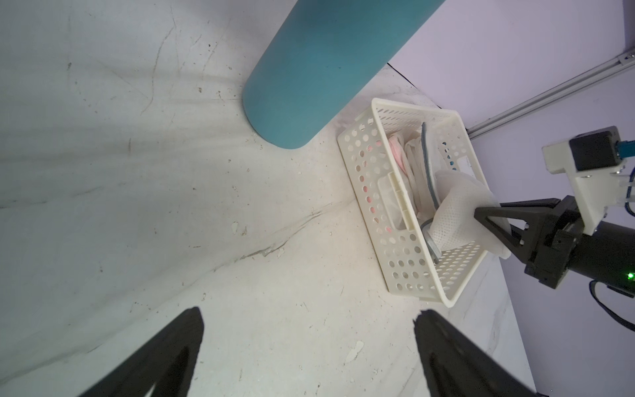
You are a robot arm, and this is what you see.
the surface at 178,338 z-depth - 78 mm
the surface at 53,221 z-depth - 152 mm
the surface at 137,282 z-depth - 169 mm
